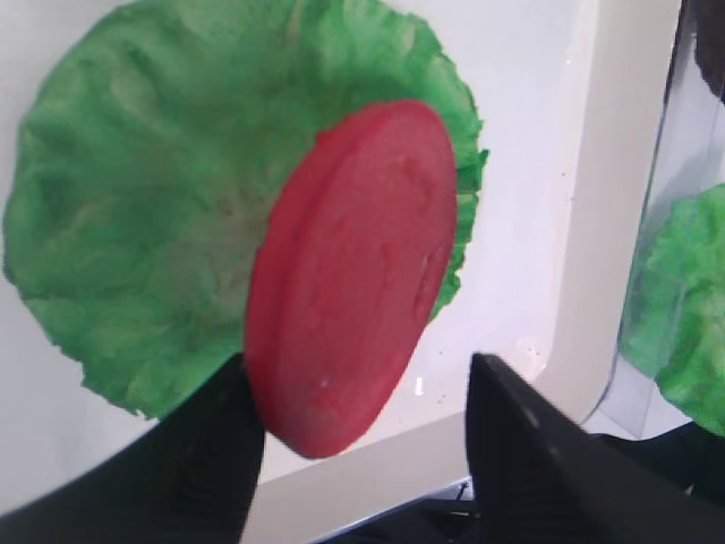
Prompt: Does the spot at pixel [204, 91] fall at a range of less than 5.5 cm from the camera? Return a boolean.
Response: false

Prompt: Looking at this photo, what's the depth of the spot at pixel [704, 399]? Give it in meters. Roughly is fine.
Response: 0.25

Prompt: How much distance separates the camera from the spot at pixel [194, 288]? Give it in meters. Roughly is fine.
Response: 0.14

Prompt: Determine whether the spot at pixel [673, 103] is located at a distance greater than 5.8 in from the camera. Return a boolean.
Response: true

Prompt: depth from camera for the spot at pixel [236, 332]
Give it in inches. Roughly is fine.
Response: 6

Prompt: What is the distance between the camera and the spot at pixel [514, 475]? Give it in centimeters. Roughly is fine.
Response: 9

